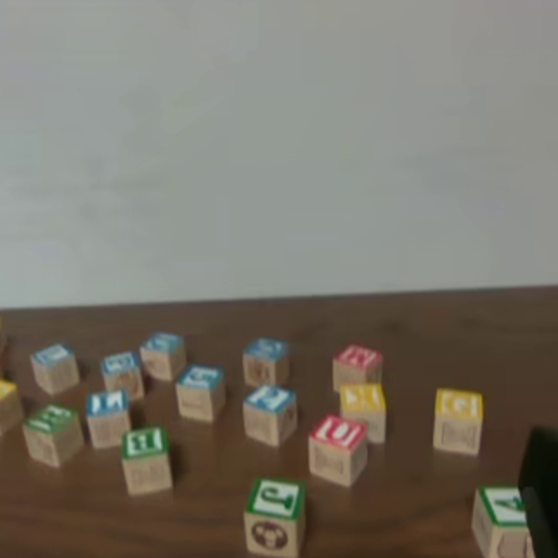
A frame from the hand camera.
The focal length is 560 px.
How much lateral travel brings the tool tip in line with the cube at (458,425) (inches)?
Around 6 in to the right.
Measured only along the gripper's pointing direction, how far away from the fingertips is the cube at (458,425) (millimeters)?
Around 236 mm to go.
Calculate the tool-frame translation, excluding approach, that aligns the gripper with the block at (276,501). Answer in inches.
Move the gripper 1 in to the right and 7 in down.
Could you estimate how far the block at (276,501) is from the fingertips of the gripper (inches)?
About 10 in from the block at (276,501).
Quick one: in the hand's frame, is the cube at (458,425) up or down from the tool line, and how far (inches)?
For the arm to point straight at the cube at (458,425), its up/down shift in the tool frame is 7 in down.
